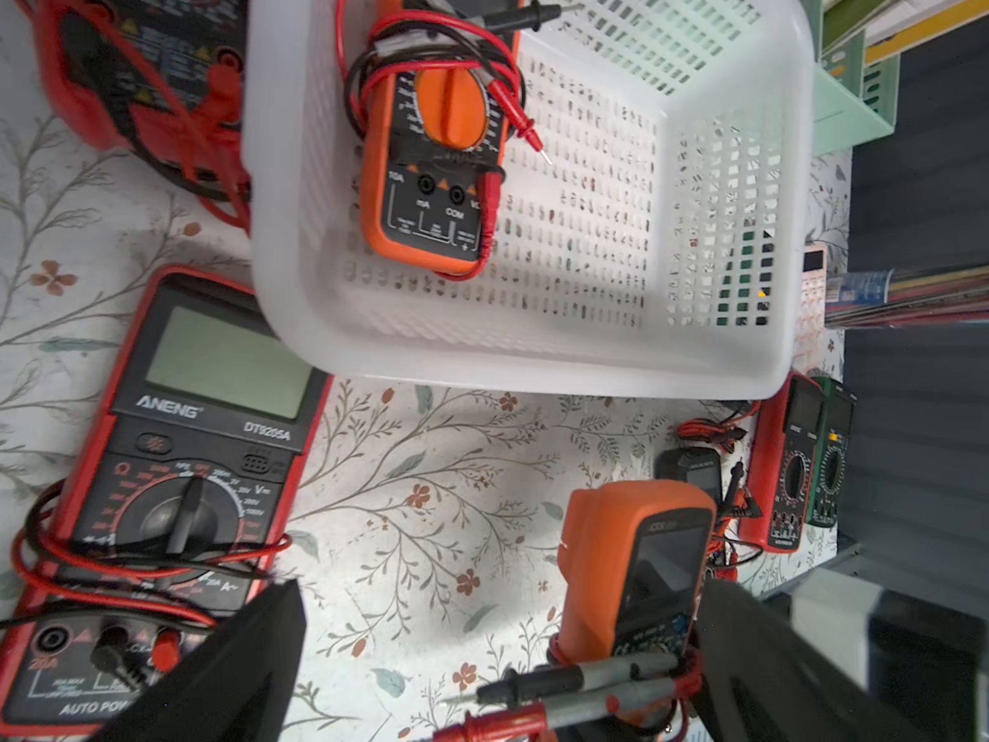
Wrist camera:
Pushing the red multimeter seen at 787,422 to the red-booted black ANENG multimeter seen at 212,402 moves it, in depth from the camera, closer
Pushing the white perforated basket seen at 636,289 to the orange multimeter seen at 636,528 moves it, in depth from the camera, closer
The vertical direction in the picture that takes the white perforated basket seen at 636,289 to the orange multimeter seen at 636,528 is down.
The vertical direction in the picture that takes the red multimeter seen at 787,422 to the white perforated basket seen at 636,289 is up.
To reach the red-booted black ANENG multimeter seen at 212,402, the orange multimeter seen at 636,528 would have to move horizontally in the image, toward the left.
